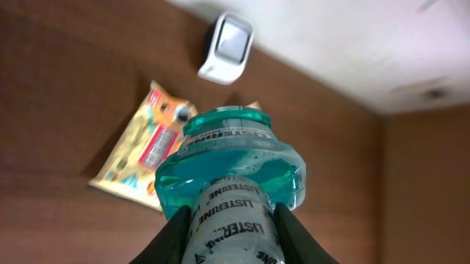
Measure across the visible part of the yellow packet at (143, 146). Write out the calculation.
Actual size: about 20.6 cm
Edge pixels: (124, 197), (164, 91)
Size in the image = sqrt((164 - 124)^2 + (197 - 91)^2) = 113 px
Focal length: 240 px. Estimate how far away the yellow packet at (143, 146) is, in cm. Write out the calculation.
Distance = focal length * actual size / size in the image = 240 * 20.6 / 113 = 43.8 cm
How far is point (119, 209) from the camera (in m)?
0.430
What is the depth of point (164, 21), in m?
0.510
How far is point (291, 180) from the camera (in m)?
0.112
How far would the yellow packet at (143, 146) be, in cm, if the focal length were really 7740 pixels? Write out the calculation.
Distance = focal length * actual size / size in the image = 7740 * 20.6 / 113 = 1411.0 cm
